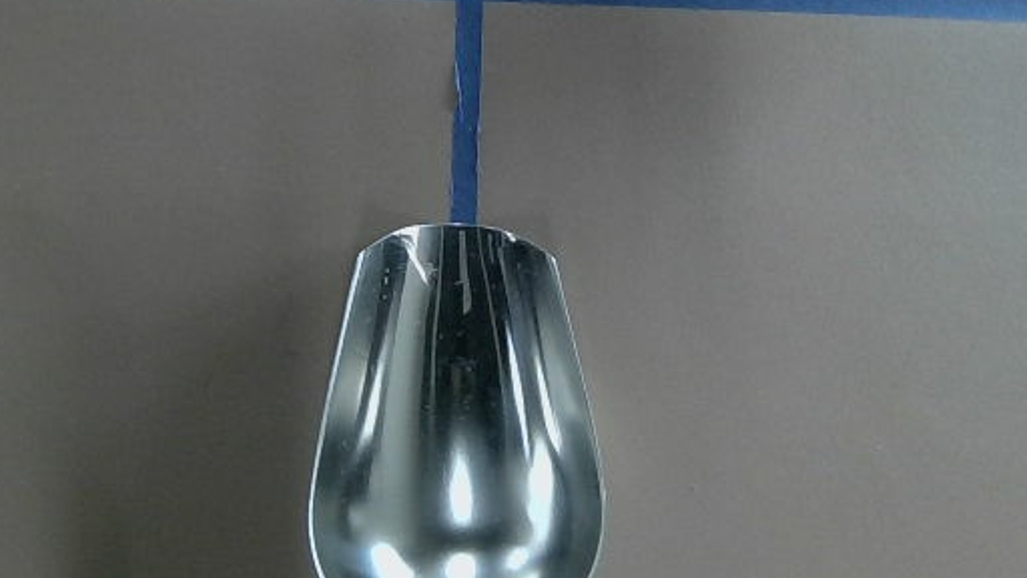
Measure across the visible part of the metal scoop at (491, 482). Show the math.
True size ≈ 9.9 cm
Edges: (313, 482), (600, 482)
Size in pixels = 600 − 313 = 287 px
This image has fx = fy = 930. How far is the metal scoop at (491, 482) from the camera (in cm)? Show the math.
Depth = focal length × true size ÷ size in pixels = 930 × 9.9 ÷ 287 = 32.1 cm
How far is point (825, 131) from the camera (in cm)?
35.3
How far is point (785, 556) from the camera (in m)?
0.35
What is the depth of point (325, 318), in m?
0.34
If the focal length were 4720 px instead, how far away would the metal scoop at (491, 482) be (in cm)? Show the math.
Depth = focal length × true size ÷ size in pixels = 4720 × 9.9 ÷ 287 = 162.8 cm
